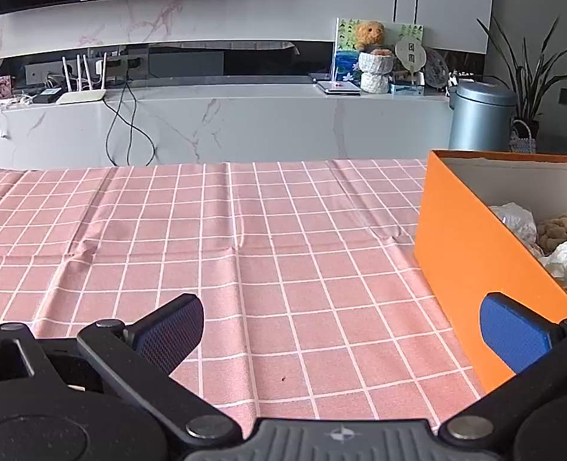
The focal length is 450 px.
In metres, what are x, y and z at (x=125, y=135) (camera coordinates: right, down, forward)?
(-0.582, -0.330, 1.525)

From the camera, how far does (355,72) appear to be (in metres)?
1.726

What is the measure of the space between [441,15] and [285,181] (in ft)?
4.961

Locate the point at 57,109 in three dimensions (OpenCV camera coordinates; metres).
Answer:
(-0.845, -0.417, 1.443)

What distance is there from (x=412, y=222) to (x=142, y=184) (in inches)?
14.17

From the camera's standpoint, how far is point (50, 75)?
159.6cm

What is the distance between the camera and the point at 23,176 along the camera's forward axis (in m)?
0.614

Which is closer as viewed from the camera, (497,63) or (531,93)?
(531,93)

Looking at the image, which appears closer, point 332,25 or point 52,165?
point 52,165

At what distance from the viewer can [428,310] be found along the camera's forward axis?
364mm

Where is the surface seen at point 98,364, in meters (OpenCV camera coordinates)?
(-0.038, 0.027, 0.081)

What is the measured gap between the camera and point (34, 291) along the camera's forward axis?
0.373 meters

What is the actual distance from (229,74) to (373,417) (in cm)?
165.7

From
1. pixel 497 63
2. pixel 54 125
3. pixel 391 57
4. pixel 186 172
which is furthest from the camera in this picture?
pixel 497 63

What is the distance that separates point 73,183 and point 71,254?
202 millimetres

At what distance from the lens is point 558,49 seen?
1.780 meters

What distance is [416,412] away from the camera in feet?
0.878

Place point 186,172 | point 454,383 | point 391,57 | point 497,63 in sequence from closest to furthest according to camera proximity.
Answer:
point 454,383
point 186,172
point 391,57
point 497,63

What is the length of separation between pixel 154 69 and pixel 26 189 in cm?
125.2

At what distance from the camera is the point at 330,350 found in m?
0.325

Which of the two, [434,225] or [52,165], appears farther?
[52,165]

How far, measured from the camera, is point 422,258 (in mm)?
411

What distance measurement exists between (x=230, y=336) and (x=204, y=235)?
16.2 centimetres
